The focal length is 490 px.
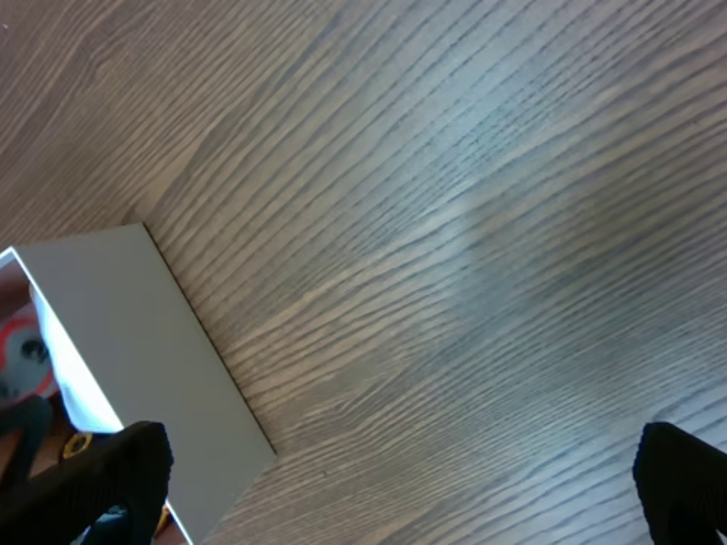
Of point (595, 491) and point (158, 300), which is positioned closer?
point (595, 491)

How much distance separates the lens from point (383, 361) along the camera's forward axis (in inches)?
12.27

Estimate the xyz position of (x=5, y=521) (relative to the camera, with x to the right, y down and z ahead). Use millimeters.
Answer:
(-44, 31, 63)

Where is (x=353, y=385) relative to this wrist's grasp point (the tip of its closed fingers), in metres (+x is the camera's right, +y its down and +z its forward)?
(-0.012, 0.039, 0.228)

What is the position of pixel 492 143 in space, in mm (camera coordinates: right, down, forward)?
(70, -70, 260)

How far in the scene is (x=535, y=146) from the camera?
254mm

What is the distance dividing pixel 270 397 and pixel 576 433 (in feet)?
0.660

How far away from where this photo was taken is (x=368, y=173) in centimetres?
28.7

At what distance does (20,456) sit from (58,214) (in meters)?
0.177

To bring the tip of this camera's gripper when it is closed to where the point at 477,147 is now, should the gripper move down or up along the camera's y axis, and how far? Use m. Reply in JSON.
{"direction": "up", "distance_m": 0.102}

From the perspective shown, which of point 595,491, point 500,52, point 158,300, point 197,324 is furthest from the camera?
point 197,324

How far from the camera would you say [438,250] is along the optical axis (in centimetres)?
28.4

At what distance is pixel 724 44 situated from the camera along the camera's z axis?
216 millimetres

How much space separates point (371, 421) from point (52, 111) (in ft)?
1.008

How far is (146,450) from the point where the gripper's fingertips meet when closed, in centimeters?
4.6

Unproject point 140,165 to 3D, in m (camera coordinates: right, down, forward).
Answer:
(-0.150, -0.072, 0.339)

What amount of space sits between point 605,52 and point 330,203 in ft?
0.549

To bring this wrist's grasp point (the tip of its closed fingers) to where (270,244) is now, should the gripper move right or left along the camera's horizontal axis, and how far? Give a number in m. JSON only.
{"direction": "left", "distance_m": 0.065}

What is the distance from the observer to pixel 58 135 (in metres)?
0.356

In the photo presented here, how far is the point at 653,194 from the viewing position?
0.786ft

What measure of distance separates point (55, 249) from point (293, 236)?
13.1 centimetres

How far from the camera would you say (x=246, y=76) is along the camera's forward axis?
299 mm

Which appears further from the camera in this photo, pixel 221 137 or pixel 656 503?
pixel 221 137

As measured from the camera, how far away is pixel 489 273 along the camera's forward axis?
0.277 metres

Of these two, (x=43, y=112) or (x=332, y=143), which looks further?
(x=43, y=112)

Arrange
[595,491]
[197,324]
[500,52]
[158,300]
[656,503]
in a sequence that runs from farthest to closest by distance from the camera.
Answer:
[197,324], [158,300], [595,491], [500,52], [656,503]

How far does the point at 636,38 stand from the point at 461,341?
0.600 ft
